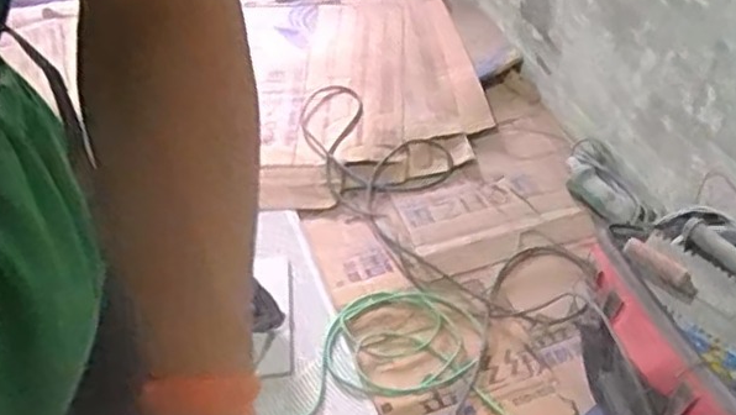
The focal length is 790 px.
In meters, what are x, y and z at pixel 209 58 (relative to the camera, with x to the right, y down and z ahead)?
(-0.072, -0.071, 0.405)

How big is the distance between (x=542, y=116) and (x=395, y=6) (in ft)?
1.919

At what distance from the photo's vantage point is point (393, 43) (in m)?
2.128

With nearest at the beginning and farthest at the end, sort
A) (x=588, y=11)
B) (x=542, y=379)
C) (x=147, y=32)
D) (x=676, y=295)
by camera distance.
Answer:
(x=147, y=32) → (x=676, y=295) → (x=542, y=379) → (x=588, y=11)

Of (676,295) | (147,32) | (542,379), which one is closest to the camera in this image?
(147,32)

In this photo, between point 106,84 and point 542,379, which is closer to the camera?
point 106,84

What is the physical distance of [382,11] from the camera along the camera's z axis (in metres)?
2.248

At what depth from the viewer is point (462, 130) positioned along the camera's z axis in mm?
1872

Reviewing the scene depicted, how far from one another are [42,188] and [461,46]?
5.391 ft

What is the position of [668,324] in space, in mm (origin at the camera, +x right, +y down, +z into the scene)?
(455, 177, 1125)

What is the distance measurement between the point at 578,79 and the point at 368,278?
0.665 m

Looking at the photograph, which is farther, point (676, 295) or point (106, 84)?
point (676, 295)

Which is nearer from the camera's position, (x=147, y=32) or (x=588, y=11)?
(x=147, y=32)

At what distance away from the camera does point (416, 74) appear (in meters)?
2.009

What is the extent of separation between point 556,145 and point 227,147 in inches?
59.83

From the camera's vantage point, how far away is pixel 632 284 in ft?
3.901

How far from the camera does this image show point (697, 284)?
3.823ft

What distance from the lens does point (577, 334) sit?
1409 millimetres

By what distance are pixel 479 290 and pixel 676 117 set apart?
1.701 ft

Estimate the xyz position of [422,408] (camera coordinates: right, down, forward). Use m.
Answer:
(0.101, 0.352, 1.376)

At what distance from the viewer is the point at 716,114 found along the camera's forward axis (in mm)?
1323

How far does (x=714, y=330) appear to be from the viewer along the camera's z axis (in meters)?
1.121

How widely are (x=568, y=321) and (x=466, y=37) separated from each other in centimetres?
96.6
